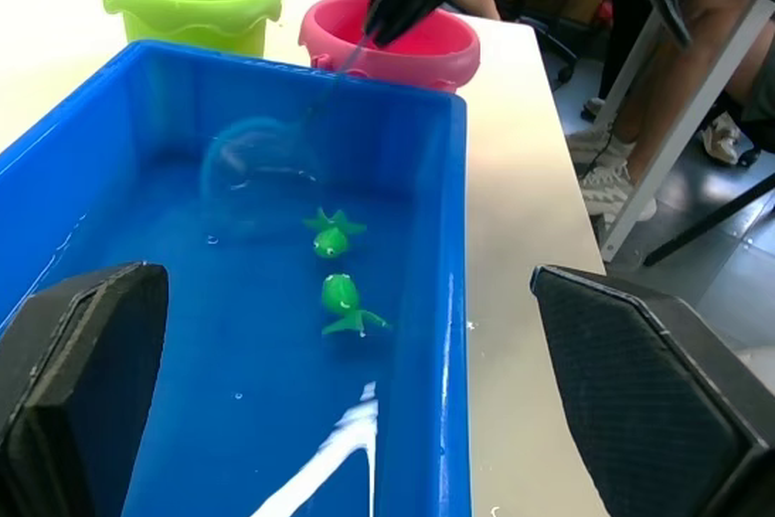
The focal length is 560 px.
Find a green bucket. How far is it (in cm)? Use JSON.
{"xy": [216, 10], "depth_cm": 33.4}
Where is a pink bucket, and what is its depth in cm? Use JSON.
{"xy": [445, 64], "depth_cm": 30.5}
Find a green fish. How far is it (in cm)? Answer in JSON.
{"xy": [332, 230], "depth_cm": 30.0}
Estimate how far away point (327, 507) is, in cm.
19.8
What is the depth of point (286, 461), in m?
0.211
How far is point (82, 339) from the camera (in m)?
0.064
